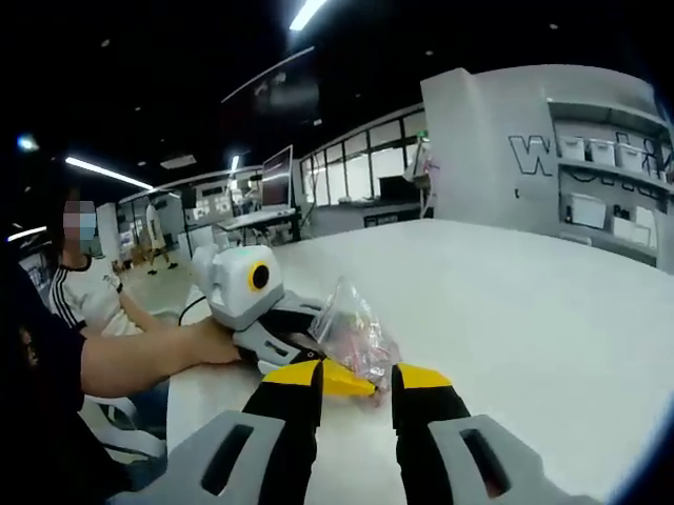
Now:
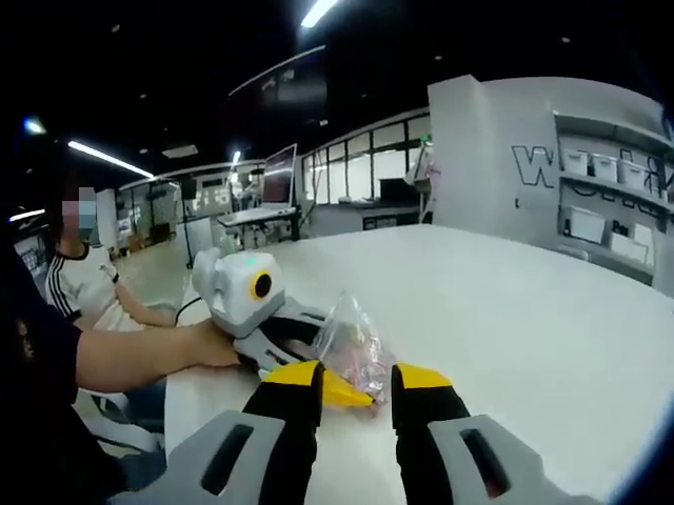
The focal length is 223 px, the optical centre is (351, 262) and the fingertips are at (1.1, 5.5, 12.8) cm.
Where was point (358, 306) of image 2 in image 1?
[356, 293]
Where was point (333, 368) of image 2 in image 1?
[332, 355]
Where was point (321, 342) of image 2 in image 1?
[318, 327]
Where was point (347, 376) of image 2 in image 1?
[346, 363]
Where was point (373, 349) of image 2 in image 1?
[373, 335]
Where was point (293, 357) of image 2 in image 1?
[292, 347]
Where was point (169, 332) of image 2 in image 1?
[170, 332]
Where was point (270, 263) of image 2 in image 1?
[267, 254]
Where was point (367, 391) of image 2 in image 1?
[368, 378]
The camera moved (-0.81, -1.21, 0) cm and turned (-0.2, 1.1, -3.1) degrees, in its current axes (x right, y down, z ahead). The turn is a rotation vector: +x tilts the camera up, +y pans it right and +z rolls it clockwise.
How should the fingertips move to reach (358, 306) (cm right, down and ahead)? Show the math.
Match in image 1: (356, 293)
Lens distortion: small
Corrected for the turn = (356, 293) rotated by (0.2, -1.1, 3.1) degrees = (350, 292)
Shift in y = 292 - 306 = -14 px
Pixels from centre = 292 - 262 = 30 px
Depth = (focal length · move down - pixels from centre · move ahead) / shift = (223 · (-1.21) - 30 · 0) / (-14) = (-269.83 - 0) / (-14) = -269.83 / (-14) = 19.3 cm
Right of the camera = (x - centre x) · depth / focal length = (358 - 351) · 19.3 / 223 = 0.6 cm
Down from the camera = (y - centre y) · depth / focal length = (306 - 262) · 19.3 / 223 = 3.8 cm
From the fingertips = (right, down, depth) - fingertips = (0.6, 3.8, 19.3) - (1.1, 5.5, 12.8) = (-0.5, -1.7, 6.5) cm
Between the fingers? no
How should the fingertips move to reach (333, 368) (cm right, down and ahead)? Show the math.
Match in image 1: (332, 355)
Lens distortion: too large to triangulate
Estimated depth ≈ 14.9 cm
Right of the camera ≈ -1.3 cm
Down from the camera ≈ 7.7 cm
From the fingertips = (right, down, depth) - fingertips = (-1.3, 7.7, 14.9) - (1.1, 5.5, 12.8) = (-2.4, 2.2, 2.1) cm
Between the fingers? no
